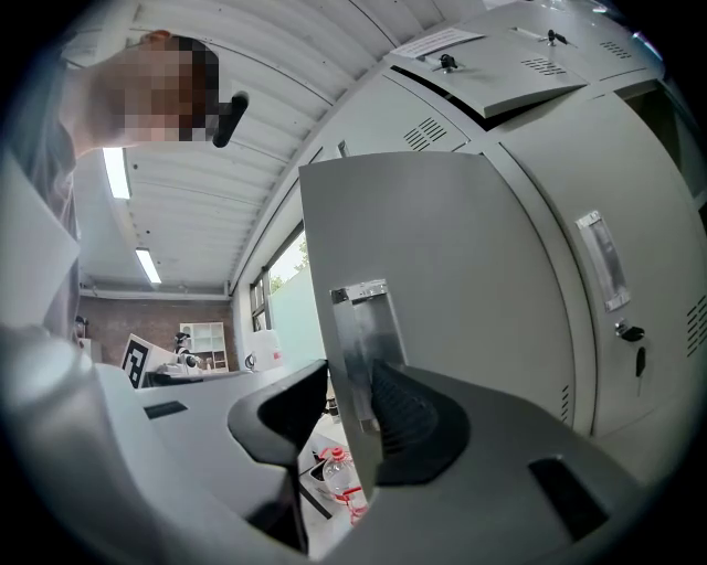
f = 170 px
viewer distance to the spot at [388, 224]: 12.6 centimetres.
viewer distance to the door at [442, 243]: 12.6 centimetres.
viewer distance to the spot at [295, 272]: 213.5 centimetres.
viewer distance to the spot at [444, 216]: 13.0 centimetres.
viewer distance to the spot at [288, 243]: 227.0 centimetres.
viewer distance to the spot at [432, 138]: 22.0 centimetres.
